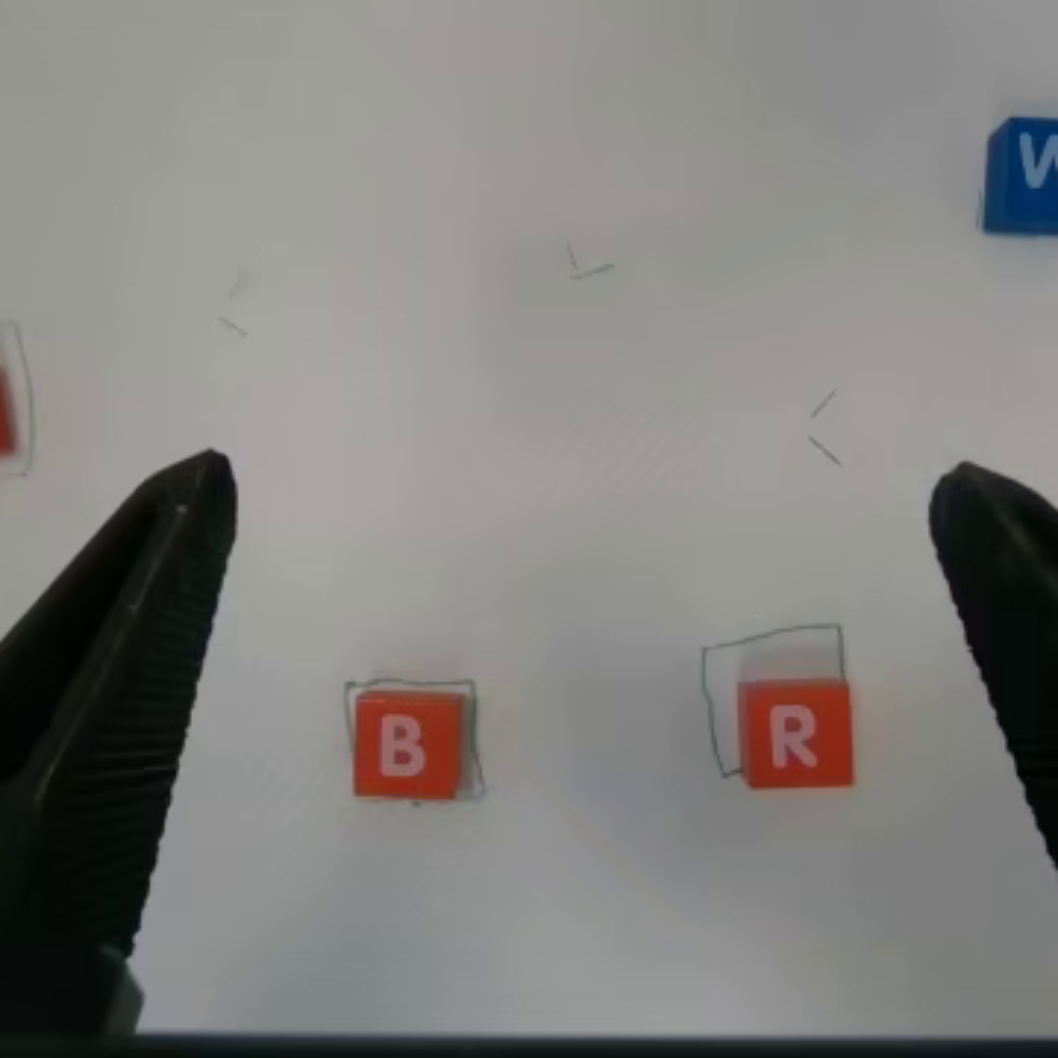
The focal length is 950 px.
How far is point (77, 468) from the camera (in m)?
0.300
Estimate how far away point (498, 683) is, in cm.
29.1
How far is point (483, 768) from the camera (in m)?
0.290
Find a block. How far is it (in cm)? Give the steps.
Pixel: (1053, 157)
Edge pixels: (1045, 232), (1052, 118)
Apparent span = √((1052 - 1045)² + (232 - 118)²) = 114 px
Real span ≈ 3.2 cm
Depth = focal length · real span / apparent span = 950 · 3.2 / 114 = 26.7 cm
